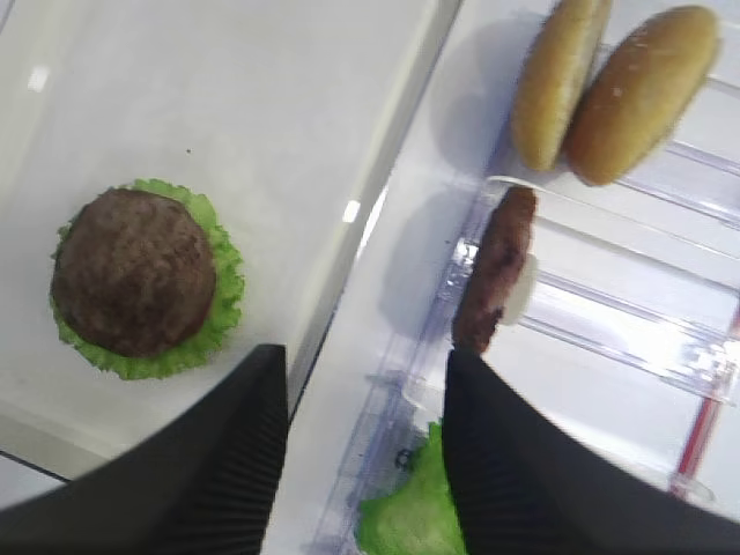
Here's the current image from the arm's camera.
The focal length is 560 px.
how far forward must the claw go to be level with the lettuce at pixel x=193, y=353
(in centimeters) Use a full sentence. To be level with the lettuce at pixel x=193, y=353, the gripper must still advance 17.9 cm.
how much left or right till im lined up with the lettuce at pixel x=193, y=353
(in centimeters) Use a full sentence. To be in line with the lettuce at pixel x=193, y=353, the fingertips should slide 10.2 cm to the left.
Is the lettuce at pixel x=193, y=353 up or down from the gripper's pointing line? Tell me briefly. It's down.
